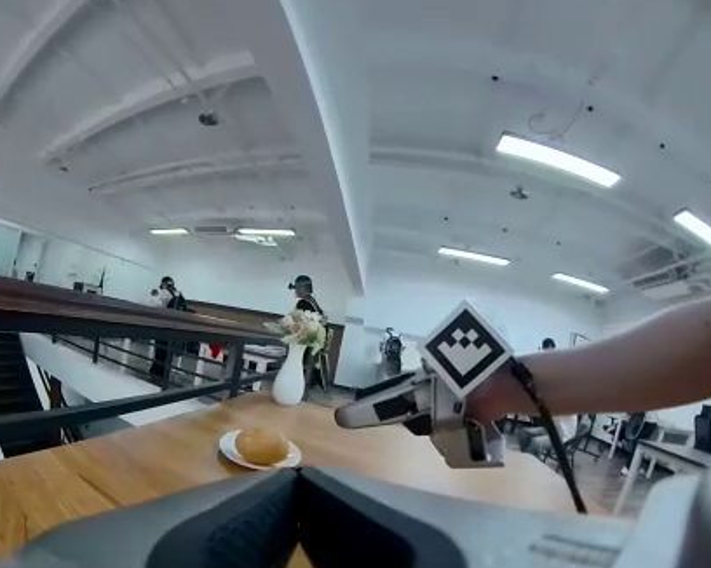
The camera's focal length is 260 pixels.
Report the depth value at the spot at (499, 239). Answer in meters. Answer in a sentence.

The depth of the spot at (499, 239) is 4.508 m.

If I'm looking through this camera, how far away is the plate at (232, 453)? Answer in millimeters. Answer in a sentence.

The plate at (232, 453) has a depth from the camera of 354 mm.

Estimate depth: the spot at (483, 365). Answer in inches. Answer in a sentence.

The distance between the lens and the spot at (483, 365) is 9.4 in.

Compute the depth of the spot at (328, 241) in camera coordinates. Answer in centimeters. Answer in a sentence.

In camera coordinates, the spot at (328, 241) has a depth of 540.2 cm.

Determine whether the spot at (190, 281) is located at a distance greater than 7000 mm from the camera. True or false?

False

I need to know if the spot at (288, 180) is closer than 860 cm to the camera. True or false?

True

